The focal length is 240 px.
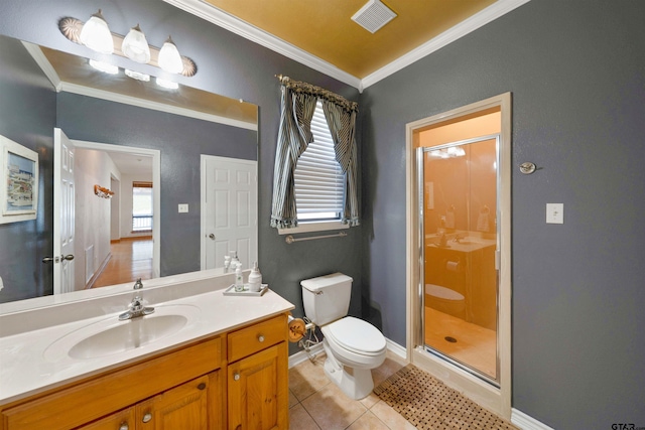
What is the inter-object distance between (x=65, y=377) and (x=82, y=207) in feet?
2.72

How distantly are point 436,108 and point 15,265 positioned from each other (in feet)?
8.38

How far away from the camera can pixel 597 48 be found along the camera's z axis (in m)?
1.19

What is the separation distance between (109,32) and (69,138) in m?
0.56

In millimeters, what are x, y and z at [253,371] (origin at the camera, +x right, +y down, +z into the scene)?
(-342, 774, 1169)

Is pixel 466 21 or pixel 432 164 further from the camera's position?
pixel 432 164

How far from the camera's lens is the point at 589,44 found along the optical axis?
47.6 inches

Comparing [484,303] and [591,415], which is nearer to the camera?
[591,415]

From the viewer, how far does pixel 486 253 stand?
7.68 feet

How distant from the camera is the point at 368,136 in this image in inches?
91.5

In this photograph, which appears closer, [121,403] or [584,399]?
[121,403]

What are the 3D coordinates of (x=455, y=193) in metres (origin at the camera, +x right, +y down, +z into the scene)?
(1.39, -0.22, 2.47)

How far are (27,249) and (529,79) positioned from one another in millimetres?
2729

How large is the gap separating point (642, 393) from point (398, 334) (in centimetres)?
133

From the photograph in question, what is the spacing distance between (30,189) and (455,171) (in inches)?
118

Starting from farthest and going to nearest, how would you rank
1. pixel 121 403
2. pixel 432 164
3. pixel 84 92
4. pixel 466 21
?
pixel 432 164 > pixel 466 21 > pixel 84 92 > pixel 121 403

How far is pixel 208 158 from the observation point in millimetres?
1535

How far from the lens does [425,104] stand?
1.87 meters

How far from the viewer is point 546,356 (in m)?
1.34

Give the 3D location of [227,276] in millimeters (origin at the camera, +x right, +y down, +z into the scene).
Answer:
(-636, 410, 1575)

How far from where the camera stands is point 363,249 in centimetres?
242

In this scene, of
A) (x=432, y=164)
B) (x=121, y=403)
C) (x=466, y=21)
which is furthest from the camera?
(x=432, y=164)

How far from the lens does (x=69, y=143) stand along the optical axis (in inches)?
44.8
